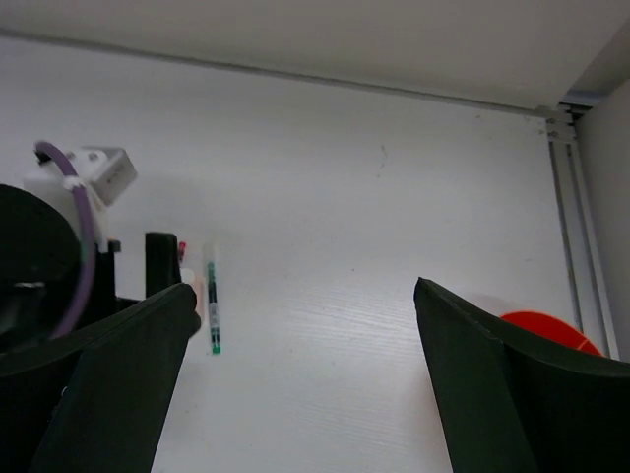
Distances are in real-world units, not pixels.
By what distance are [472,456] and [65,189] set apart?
0.251 meters

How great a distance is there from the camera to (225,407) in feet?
1.385

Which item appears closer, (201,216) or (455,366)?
(455,366)

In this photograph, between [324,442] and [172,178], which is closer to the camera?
[324,442]

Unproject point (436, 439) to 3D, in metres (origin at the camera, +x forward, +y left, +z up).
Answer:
(0.417, -0.129, -0.217)

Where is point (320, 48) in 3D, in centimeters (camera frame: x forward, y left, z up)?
(62.1, -0.6, 30.5)

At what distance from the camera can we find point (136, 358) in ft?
0.335

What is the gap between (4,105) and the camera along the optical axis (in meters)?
0.596

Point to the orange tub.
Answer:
[546, 331]

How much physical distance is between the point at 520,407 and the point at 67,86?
0.757 metres

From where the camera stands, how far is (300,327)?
46.4 centimetres

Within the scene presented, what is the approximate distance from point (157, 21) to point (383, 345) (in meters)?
0.605

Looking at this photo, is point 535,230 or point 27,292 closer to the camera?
point 27,292

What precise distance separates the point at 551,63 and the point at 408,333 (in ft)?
1.523

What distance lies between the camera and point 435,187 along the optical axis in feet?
1.847

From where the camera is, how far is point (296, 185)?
554 millimetres

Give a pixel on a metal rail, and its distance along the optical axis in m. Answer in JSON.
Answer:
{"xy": [581, 236], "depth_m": 0.560}

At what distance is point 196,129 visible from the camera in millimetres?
592

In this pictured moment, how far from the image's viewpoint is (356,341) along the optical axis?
18.12 inches
